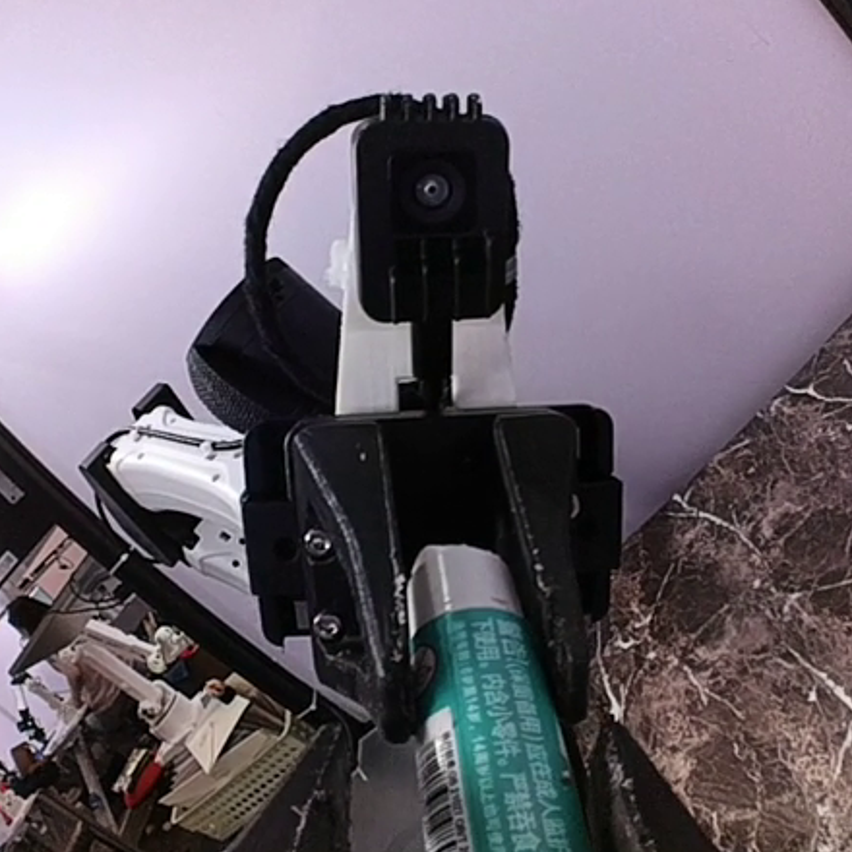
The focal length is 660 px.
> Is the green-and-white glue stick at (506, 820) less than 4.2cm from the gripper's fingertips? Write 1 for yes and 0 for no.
1
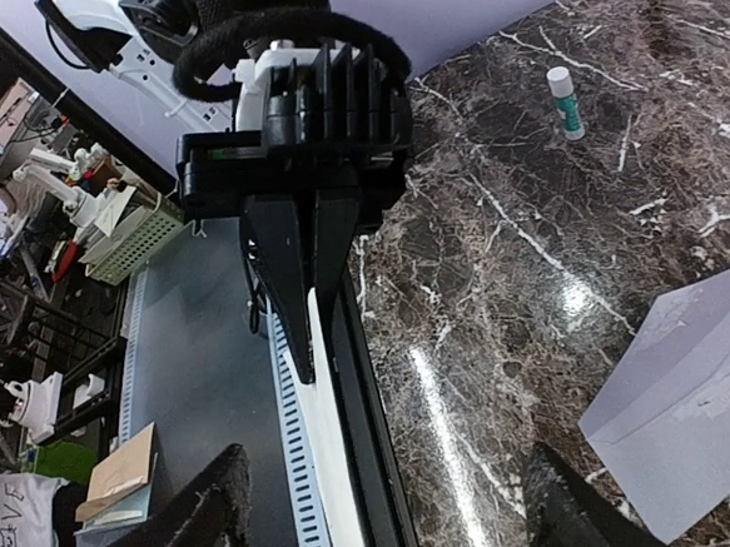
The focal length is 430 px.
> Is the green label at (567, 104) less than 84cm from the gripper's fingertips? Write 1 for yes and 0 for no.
1
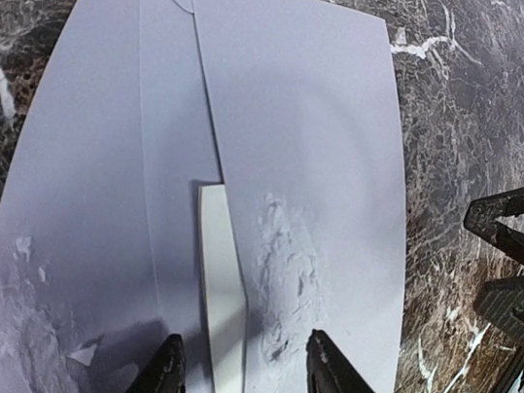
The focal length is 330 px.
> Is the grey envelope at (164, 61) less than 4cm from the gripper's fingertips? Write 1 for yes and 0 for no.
0
